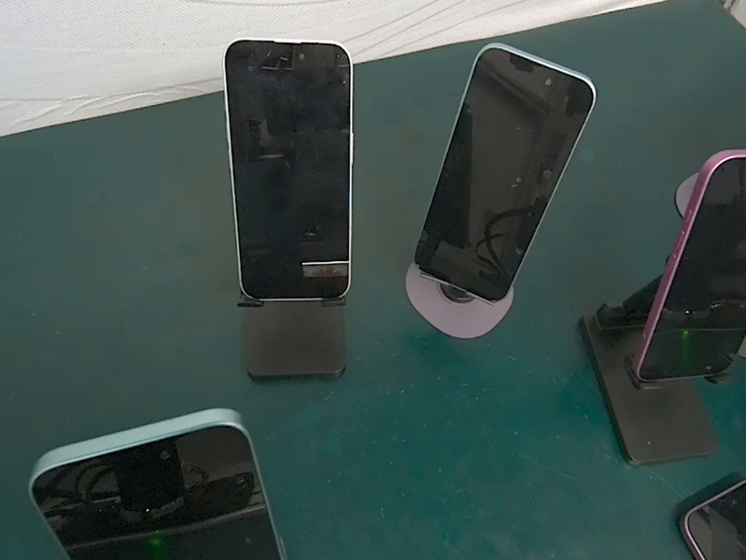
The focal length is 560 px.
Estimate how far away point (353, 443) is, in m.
0.38
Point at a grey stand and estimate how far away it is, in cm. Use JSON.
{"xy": [663, 426], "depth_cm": 40.2}
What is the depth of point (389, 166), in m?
0.51
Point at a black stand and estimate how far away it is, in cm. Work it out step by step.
Position in the image: (295, 334)
Edges: (244, 338), (344, 336)
Apparent size = √((344 − 244)² + (338 − 336)²) = 100 px
Real size ≈ 7.3 cm
Depth = focal length × real size / apparent size = 560 × 7.3 / 100 = 40.9 cm
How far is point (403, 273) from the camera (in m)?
0.45
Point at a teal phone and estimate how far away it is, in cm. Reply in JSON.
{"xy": [152, 502], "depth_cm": 19.4}
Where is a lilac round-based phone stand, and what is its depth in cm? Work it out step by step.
Position in the image: (465, 320)
Edges: (407, 294), (503, 317)
Apparent size = √((503 − 407)² + (317 − 294)²) = 99 px
Real size ≈ 7.8 cm
Depth = focal length × real size / apparent size = 560 × 7.8 / 99 = 44.1 cm
